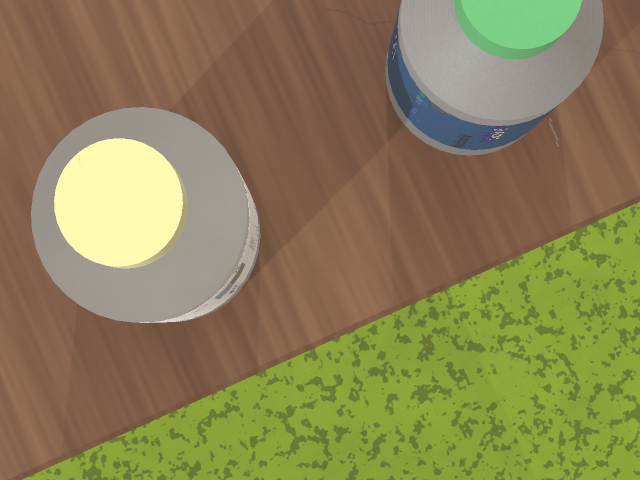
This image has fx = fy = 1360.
Between pixel (136, 206) and pixel (99, 28), the more distant from the lens is pixel (99, 28).
When the bottle located at (144, 218) and pixel (224, 294) are compared by camera distance, the farther is pixel (224, 294).
The range from the camera to pixel (175, 148) is 34.0 centimetres.
Measured from the camera, the closer of pixel (377, 327) and pixel (70, 200) is pixel (70, 200).
From the lens, pixel (81, 195) is about 31.7 centimetres away.
